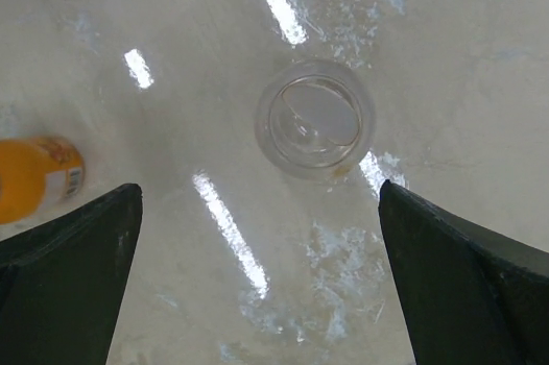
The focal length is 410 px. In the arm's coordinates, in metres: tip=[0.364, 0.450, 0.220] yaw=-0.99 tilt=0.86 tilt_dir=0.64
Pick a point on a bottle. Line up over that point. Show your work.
Bottle: pixel (7, 179)
Where the gripper would land: (278, 157)
Gap right in the picture ≈ -0.182 m
Gap up in the picture ≈ -0.012 m
Picture right, in the arm's axes = (cos(yaw), sin(yaw)) = (cos(-0.99), sin(-0.99)) = (0.549, -0.836)
Picture up, in the arm's axes = (-sin(yaw), cos(yaw)) = (0.836, 0.549)
Move = gap right × picture right + gap up × picture up = -0.182 × (0.549, -0.836) + (-0.012) × (0.836, 0.549) = (-0.110, 0.146) m
Goal = tip + move = (0.364, 0.450) + (-0.110, 0.146) = (0.254, 0.596) m
Length of the move = √((-0.110)² + 0.146²) = 0.183 m
Lined up before moving (within 0.02 m)? 0.183 ≥ 0.02, so no
